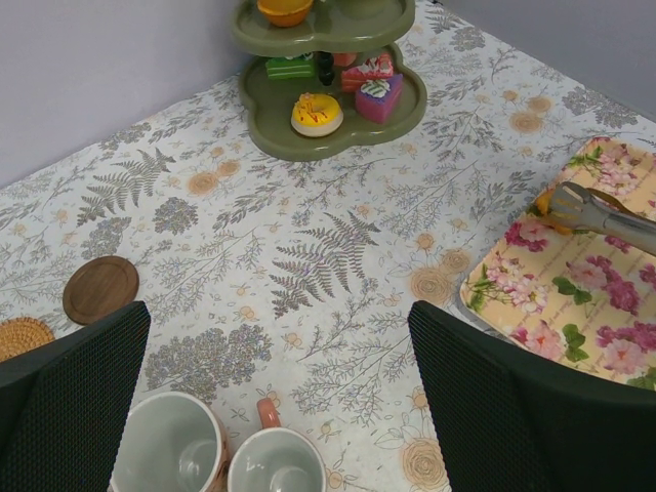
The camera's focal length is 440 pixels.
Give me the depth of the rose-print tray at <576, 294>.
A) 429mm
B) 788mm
A
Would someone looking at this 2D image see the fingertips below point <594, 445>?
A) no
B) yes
A
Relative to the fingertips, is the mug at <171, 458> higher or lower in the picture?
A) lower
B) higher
A
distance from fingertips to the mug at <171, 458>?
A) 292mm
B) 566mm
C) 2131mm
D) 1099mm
A
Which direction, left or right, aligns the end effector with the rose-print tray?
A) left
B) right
B
